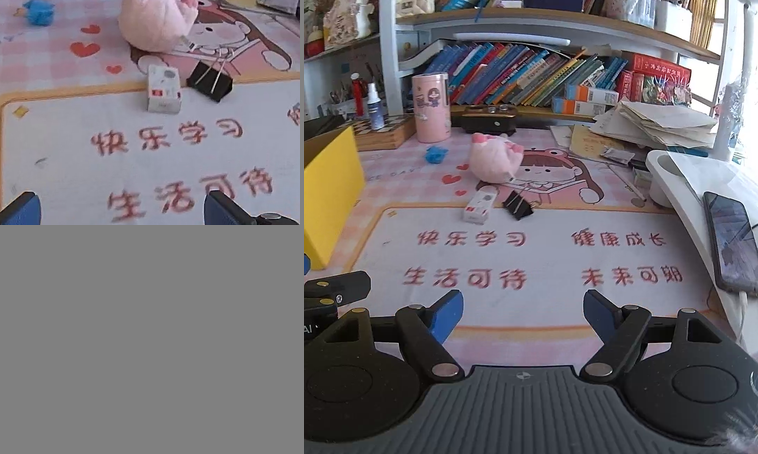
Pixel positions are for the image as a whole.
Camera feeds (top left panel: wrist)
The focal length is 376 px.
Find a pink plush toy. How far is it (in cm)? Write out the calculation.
Position in the image: (159, 16)
Edges: (121, 7), (190, 31)
Size in the image = sqrt((190 - 121)^2 + (31 - 7)^2) = 73 px
Actual size: about 7.8 cm
Distance from the camera = focal length * actual size / size in the image = 376 * 7.8 / 73 = 40.2 cm
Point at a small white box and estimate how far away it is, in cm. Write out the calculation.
Position in the image: (164, 89)
Edges: (146, 88), (180, 88)
Size in the image = 180 - 146 = 34 px
Actual size: about 3.2 cm
Distance from the camera = focal length * actual size / size in the image = 376 * 3.2 / 34 = 35.4 cm
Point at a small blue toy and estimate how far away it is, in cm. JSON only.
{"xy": [38, 11], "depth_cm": 44.3}
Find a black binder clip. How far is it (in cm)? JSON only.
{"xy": [210, 79], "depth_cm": 36.8}
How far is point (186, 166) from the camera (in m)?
0.30
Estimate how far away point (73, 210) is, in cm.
25.5
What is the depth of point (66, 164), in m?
0.29
